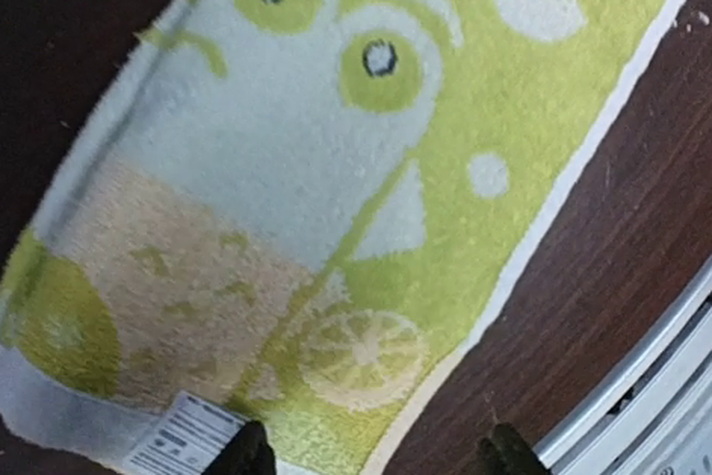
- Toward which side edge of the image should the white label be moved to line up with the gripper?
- right
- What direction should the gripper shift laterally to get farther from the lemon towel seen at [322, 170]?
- right
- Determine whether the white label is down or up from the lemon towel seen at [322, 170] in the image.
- down
